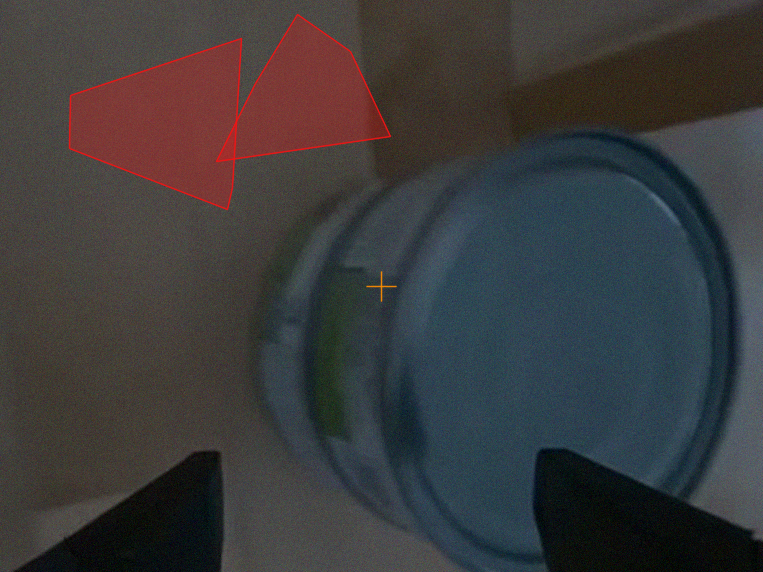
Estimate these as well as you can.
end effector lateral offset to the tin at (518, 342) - Right by 3.0 cm.
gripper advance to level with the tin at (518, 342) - 3.7 cm.
